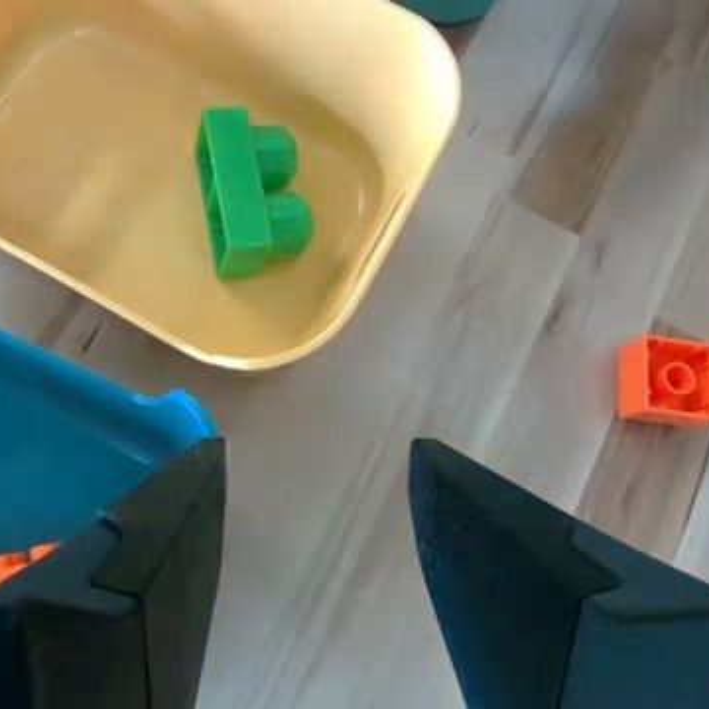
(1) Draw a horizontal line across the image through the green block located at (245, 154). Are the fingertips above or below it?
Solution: Below.
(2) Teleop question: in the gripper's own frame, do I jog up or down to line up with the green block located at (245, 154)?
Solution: up
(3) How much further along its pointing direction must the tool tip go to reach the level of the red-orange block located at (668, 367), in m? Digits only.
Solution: 0.149
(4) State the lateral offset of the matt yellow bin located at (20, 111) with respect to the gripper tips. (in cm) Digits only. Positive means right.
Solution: -12.5
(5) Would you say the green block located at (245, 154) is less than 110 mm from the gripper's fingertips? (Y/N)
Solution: N.
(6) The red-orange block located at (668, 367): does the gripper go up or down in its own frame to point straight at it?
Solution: down
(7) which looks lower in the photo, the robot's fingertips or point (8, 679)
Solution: Point (8, 679).
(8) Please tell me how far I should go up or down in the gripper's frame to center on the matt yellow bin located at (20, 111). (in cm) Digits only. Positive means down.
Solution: -6.4
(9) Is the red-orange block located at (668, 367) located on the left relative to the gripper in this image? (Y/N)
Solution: N.
